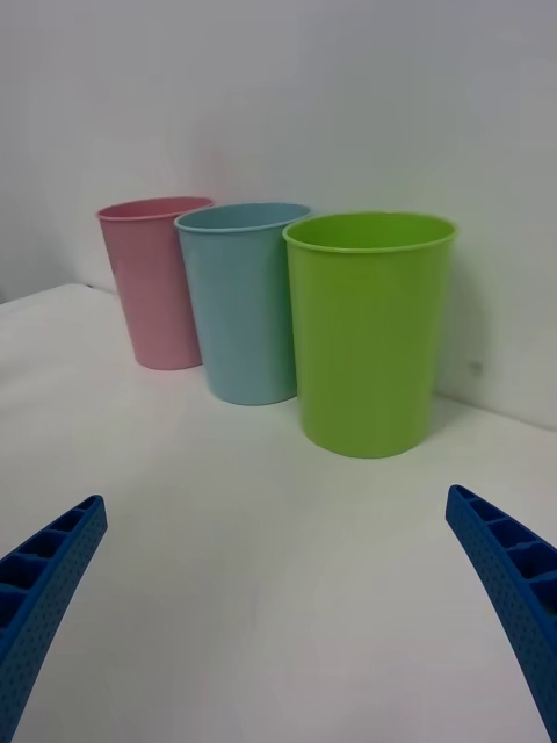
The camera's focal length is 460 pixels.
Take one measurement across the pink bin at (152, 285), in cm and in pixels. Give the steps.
Actual size ≈ 26.8 cm
Opposite edges: (154, 199), (154, 369)
Size in pixels = 369 - 199 = 170 px
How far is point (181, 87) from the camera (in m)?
0.63
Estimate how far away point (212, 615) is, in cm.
33.7
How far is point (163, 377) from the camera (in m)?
0.66
